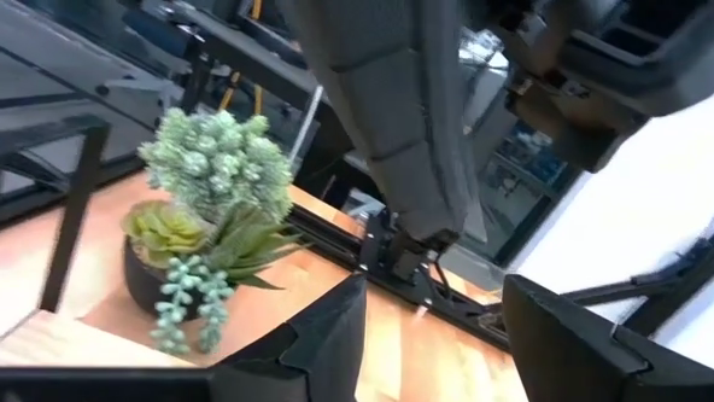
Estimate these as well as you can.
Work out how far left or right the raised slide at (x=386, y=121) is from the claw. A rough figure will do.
Roughly 1 centimeter left.

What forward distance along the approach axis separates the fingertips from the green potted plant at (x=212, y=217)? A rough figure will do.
About 24 centimeters along the axis.

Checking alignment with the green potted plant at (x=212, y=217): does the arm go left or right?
Going by the photo, left.

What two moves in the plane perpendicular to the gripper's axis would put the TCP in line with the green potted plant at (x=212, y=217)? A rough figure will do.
It's 17 centimeters left and 6 centimeters down in the gripper's frame.

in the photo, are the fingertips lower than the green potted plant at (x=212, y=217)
Yes.

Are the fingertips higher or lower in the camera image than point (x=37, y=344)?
The fingertips are higher in the camera image.

